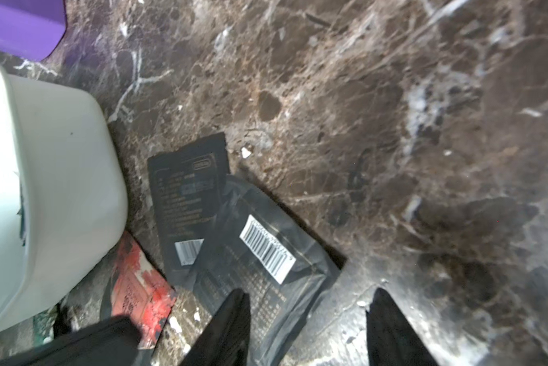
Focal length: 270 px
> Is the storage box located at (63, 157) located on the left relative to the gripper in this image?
yes
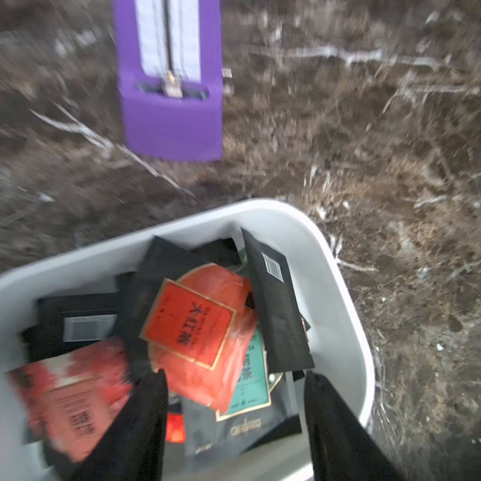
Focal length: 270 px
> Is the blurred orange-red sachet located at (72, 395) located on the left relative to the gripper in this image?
yes
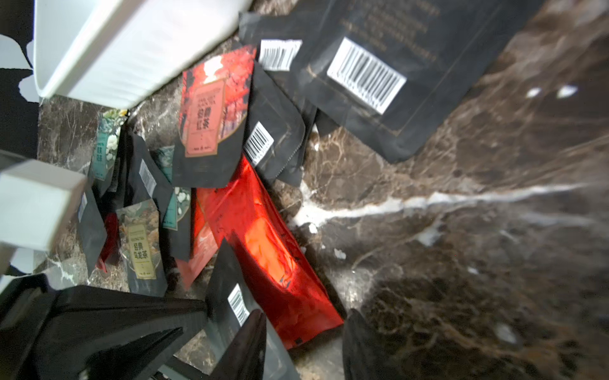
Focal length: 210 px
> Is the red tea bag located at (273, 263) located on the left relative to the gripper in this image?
yes
